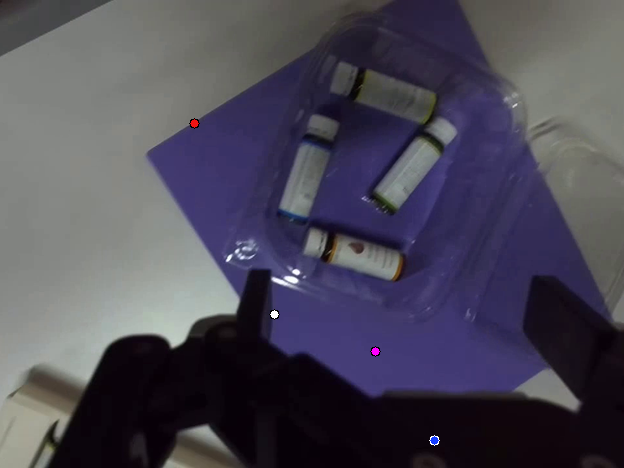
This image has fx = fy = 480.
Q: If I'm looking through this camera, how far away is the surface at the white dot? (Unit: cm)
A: Estimated at 38.6 cm.
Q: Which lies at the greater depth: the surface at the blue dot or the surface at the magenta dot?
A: It would be the surface at the magenta dot.
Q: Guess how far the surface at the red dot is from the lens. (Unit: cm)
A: The surface at the red dot sits about 35.7 cm away.
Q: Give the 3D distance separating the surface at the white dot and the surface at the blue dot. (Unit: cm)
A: My estimate is 31.7 cm.
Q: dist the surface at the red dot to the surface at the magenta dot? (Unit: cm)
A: I get 23.4 cm.
